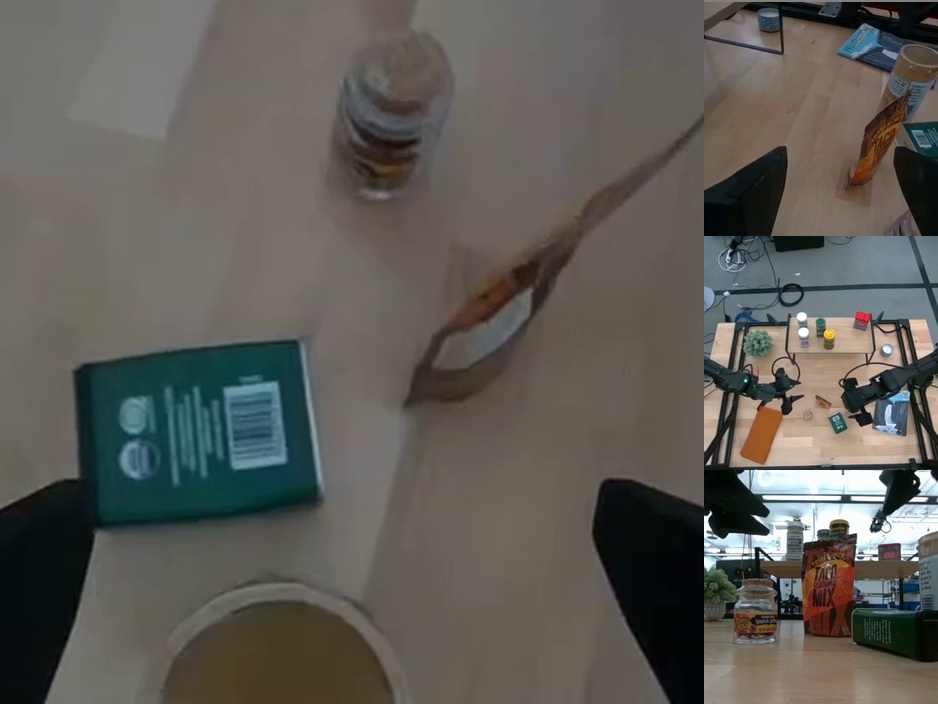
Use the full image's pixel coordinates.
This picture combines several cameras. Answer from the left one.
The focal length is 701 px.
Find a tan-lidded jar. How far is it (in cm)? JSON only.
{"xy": [276, 689], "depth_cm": 15.2}
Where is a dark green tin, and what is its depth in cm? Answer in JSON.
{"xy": [199, 431], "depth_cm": 24.0}
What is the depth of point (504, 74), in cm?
30.8
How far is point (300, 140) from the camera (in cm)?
29.8
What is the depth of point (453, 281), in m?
0.285
